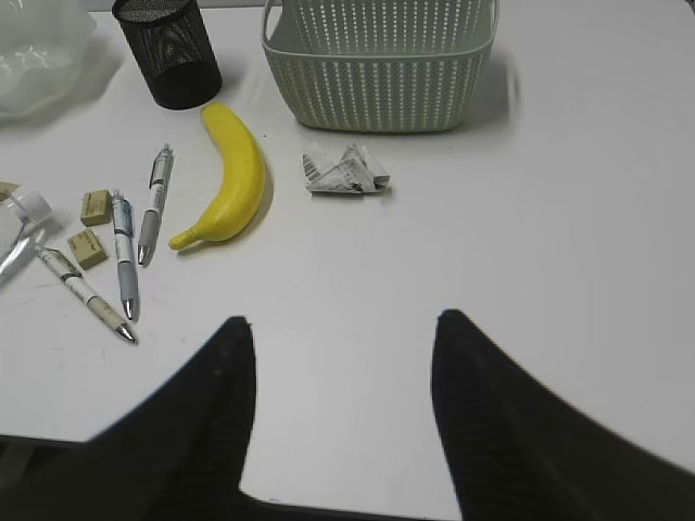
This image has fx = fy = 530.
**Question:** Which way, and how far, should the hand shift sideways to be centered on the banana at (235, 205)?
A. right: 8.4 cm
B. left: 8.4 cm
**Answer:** B

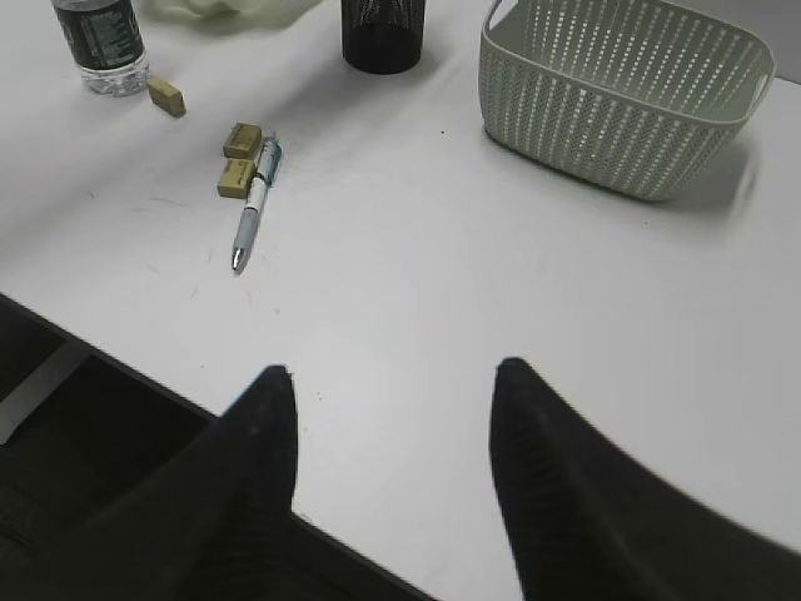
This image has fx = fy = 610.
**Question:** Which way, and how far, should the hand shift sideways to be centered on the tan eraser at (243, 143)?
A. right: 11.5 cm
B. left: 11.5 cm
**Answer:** B

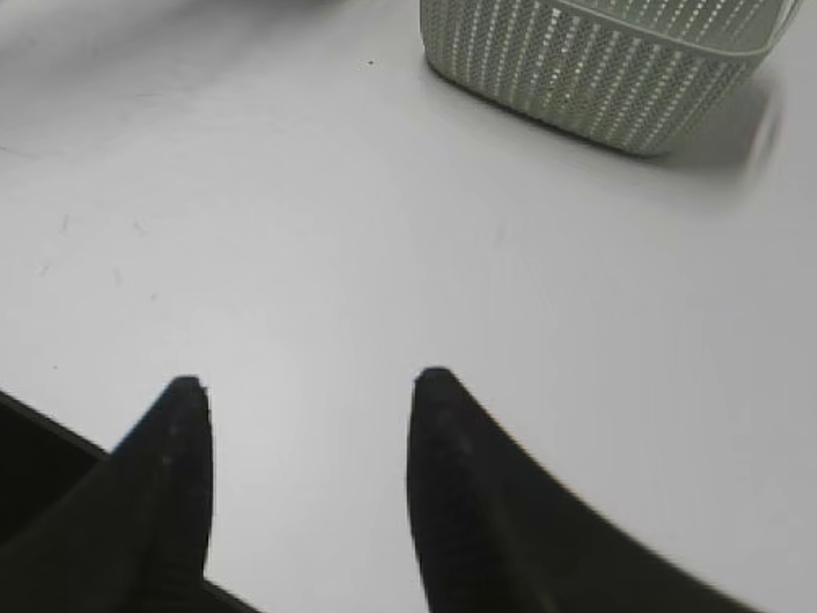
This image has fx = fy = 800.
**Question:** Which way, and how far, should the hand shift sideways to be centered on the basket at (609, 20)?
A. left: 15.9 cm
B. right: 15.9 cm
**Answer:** B

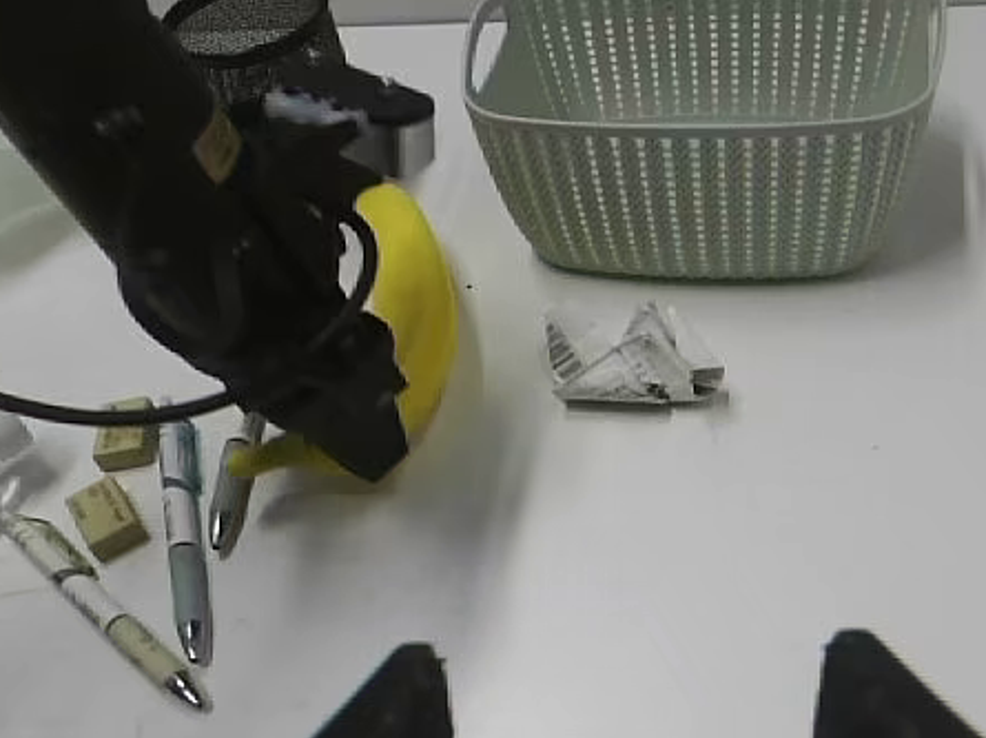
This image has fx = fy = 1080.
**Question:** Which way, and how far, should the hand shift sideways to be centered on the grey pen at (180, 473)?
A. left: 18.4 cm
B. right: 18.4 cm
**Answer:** A

